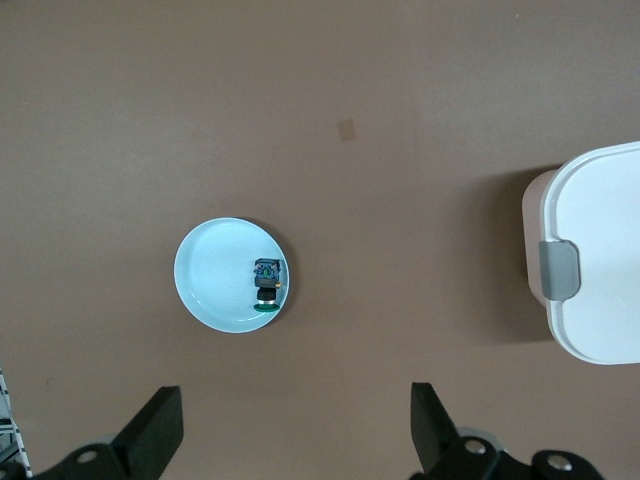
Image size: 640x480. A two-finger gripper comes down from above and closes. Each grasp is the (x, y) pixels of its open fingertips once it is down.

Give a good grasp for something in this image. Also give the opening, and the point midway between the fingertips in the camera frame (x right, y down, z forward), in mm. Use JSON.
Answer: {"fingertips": [[251, 298], [272, 325]], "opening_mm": 55, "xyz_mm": [-96, 108, 614]}

